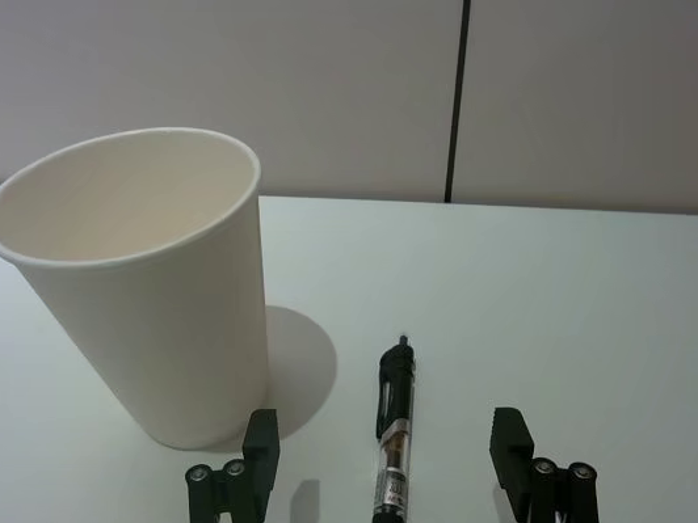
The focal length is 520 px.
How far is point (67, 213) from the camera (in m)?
0.194
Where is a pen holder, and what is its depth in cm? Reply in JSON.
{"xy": [139, 287], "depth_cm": 14.8}
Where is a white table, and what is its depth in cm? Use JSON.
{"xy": [640, 300], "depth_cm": 28.5}
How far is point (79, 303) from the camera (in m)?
0.149
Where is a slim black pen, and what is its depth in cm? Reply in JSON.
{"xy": [396, 395], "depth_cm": 23.0}
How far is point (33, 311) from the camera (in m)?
0.295
